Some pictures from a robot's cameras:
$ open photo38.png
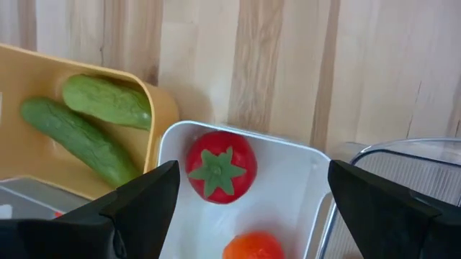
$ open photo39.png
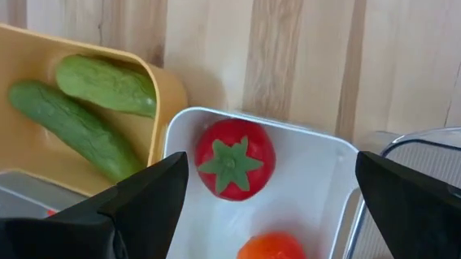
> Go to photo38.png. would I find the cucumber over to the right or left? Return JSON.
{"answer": "left"}
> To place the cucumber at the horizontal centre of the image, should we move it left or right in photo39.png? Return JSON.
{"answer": "right"}
